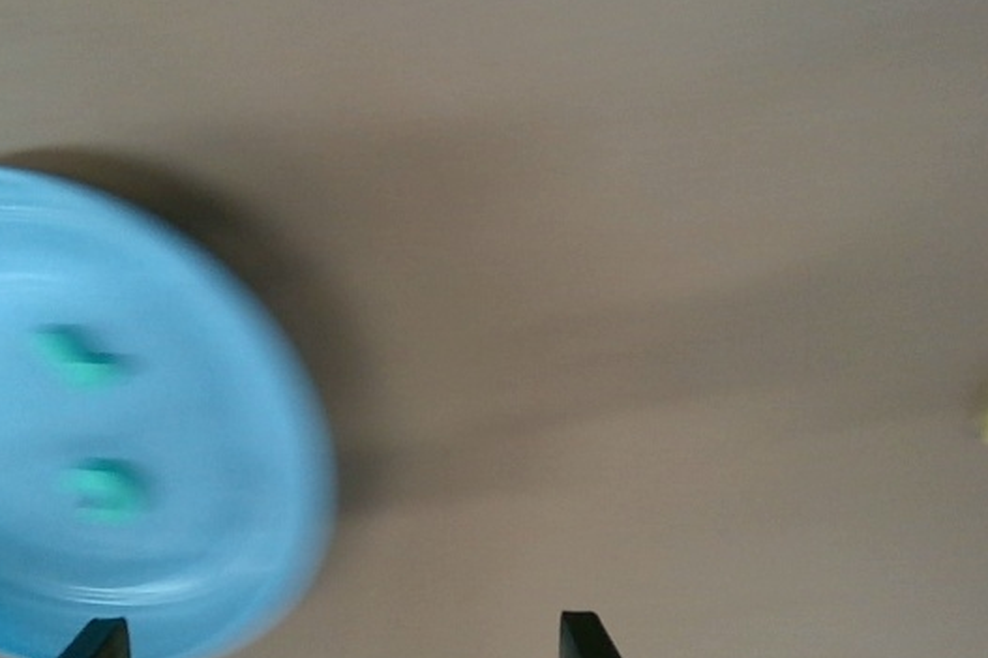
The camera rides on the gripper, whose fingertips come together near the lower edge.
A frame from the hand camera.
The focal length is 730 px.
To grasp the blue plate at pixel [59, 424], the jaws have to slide left.
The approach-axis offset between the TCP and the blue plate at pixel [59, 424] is 99 millimetres.
